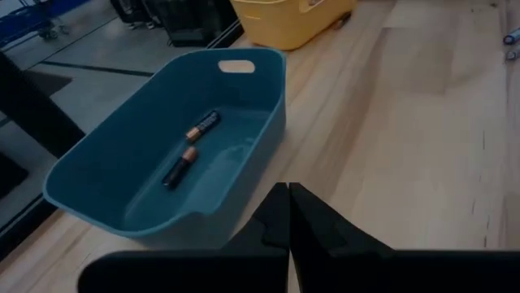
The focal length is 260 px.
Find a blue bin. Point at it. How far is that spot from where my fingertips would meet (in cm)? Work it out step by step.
Where the fingertips would meet: pixel (286, 195), depth: about 11.0 cm
Blue bin: pixel (103, 185), depth: about 24.0 cm
Ahead = object depth - fingertip depth = 24.0 - 11.0 = 13.0 cm
Right of the fingertips: about -15.6 cm
Down from the fingertips: about 1.5 cm
Total distance = sqrt(ahead^2 + right^2 + down^2) = sqrt(13.0^2 + (-15.6)^2 + 1.5^2) = 20.4 cm
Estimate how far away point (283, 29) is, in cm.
38.3
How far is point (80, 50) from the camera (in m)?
3.557
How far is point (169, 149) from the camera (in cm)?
29.9
